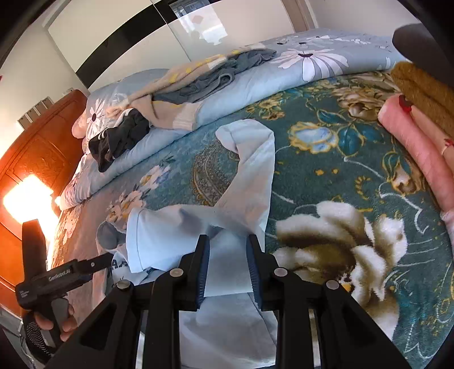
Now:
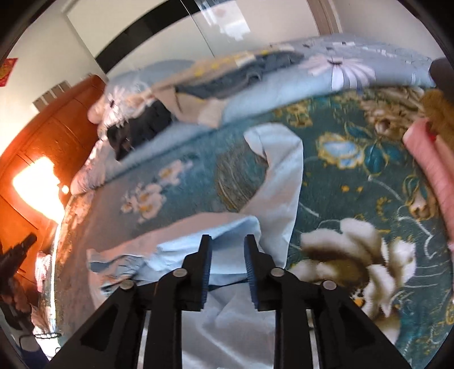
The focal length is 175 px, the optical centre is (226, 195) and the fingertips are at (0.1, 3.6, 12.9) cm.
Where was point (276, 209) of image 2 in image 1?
[249, 200]
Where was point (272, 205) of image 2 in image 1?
[245, 197]
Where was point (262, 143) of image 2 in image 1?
[234, 138]
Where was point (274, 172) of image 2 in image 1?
[245, 164]
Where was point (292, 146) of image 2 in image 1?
[264, 138]
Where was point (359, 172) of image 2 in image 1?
[333, 155]
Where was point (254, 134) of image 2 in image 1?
[226, 131]
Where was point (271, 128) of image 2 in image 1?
[242, 124]
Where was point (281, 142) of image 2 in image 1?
[252, 135]
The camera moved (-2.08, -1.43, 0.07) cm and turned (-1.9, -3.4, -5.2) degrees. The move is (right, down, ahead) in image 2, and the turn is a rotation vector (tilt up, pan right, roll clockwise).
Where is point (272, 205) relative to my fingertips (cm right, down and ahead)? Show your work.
Same point in image 1: (245, 197)
Lens distortion: too large to triangulate
Depth by eye ≈ 19.7 cm
Right of the camera = (x − centre x) × depth ÷ focal length = (272 − 226) × 19.7 ÷ 175 = 5.2 cm
Down from the camera = (y − centre y) × depth ÷ focal length = (205 − 195) × 19.7 ÷ 175 = 1.1 cm
From the fingertips = (right, down, depth) − fingertips = (5.2, 1.1, 19.7) − (0.1, 3.6, 12.9) = (5.1, -2.5, 6.8) cm
Between the fingers? no
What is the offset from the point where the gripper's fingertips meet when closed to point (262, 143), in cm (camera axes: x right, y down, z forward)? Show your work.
Same point in image 1: (234, 138)
Lens distortion: too large to triangulate
Depth by eye ≈ 27.1 cm
Right of the camera ≈ 5.9 cm
Down from the camera ≈ -8.6 cm
From the fingertips = (right, down, depth) − fingertips = (5.9, -8.6, 27.1) − (0.1, 3.6, 12.9) = (5.8, -12.2, 14.2) cm
Between the fingers? no
